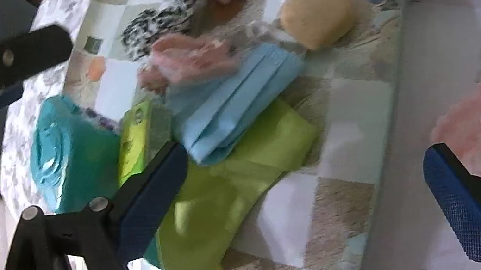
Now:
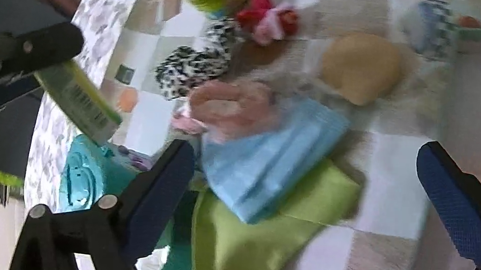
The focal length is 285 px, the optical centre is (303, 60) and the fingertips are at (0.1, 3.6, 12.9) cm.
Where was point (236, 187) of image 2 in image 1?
[193, 128]
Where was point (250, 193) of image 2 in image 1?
[206, 133]
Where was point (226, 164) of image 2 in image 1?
[185, 107]
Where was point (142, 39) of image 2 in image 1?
[110, 10]
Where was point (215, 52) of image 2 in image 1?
[178, 9]
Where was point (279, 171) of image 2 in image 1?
[235, 110]
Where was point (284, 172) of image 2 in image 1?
[240, 110]
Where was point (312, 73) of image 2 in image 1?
[270, 24]
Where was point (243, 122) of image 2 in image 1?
[201, 64]
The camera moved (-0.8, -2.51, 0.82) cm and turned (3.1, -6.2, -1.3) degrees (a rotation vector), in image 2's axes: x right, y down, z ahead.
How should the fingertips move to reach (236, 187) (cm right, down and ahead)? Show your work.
Match in image 1: (193, 128)
Lens distortion: too large to triangulate
Depth ~ 15.1 cm
Right of the camera ~ -3.9 cm
Down from the camera ~ 7.4 cm
Offset = (right, down, depth) - fingertips = (-3.9, 7.4, 15.1) - (0.1, 3.6, 12.9) = (-4.0, 3.8, 2.2) cm
Is that point where the fingertips would close? no
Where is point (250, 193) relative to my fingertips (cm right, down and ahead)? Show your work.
Match in image 1: (206, 133)
Lens distortion: too large to triangulate
Depth ~ 15.0 cm
Right of the camera ~ -3.0 cm
Down from the camera ~ 7.7 cm
Offset = (right, down, depth) - fingertips = (-3.0, 7.7, 15.0) - (0.1, 3.6, 12.9) = (-3.1, 4.1, 2.1) cm
Is that point where the fingertips would close? no
